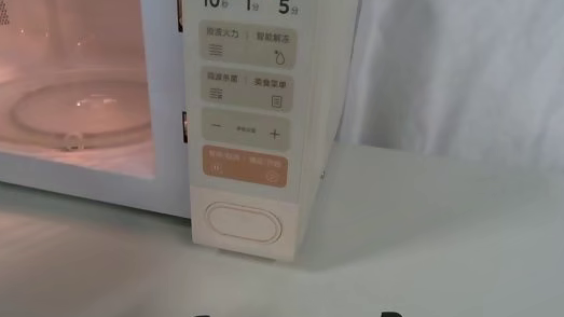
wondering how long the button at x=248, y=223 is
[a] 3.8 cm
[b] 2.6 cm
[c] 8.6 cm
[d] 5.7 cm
d
